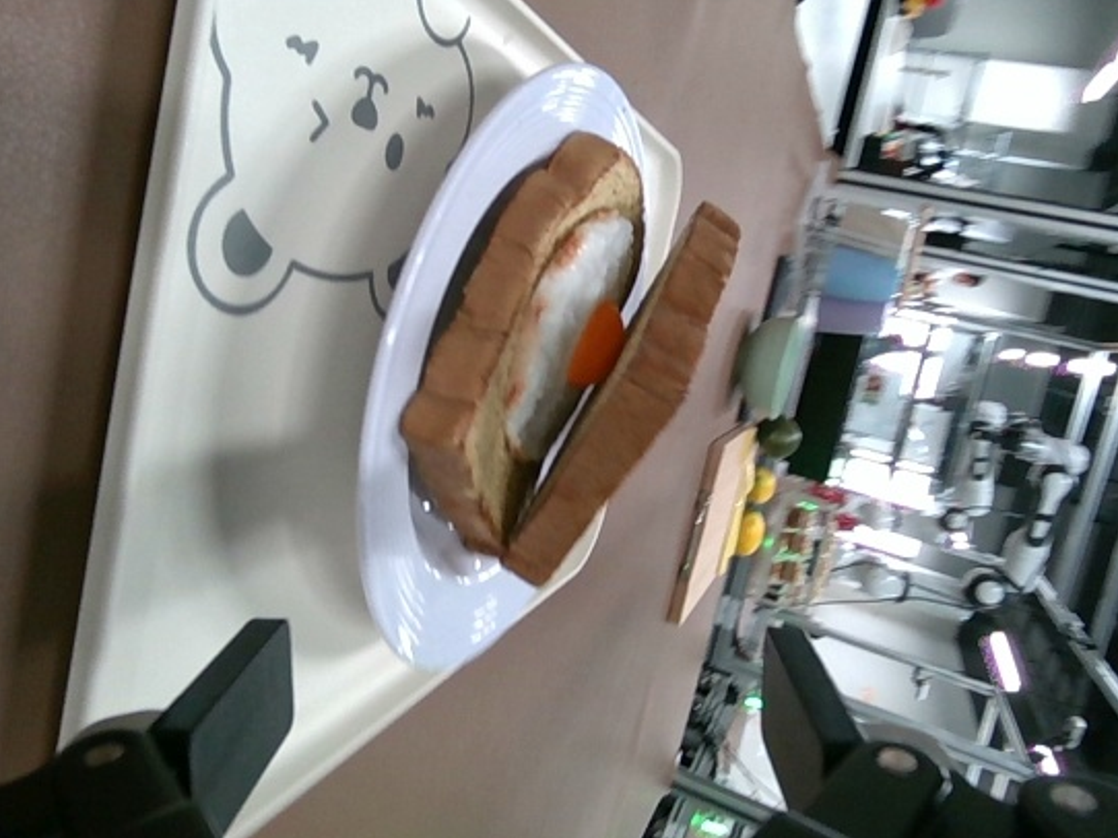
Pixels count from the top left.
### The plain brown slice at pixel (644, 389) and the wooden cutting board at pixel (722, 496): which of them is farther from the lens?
The wooden cutting board is further away.

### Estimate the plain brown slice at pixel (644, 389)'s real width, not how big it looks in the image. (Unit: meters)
Approximately 0.022 m.

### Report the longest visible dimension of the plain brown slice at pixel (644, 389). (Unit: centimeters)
Somewhere around 14.3 cm.

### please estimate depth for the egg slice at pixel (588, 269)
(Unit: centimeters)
Maybe 26.6 cm.

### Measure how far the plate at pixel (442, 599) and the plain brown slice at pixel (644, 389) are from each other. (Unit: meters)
~0.105 m

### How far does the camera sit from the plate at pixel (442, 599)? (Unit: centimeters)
Around 27.5 cm.

